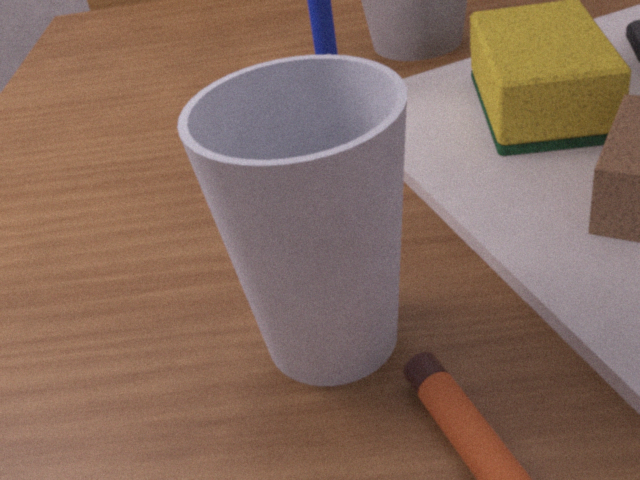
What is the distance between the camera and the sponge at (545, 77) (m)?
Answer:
0.354 meters.
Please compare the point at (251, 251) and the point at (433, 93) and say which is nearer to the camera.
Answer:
The point at (251, 251).
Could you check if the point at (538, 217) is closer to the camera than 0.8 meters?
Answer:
Yes.
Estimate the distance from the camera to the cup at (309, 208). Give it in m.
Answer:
0.224 meters.
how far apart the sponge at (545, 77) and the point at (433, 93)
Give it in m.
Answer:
0.099 meters.
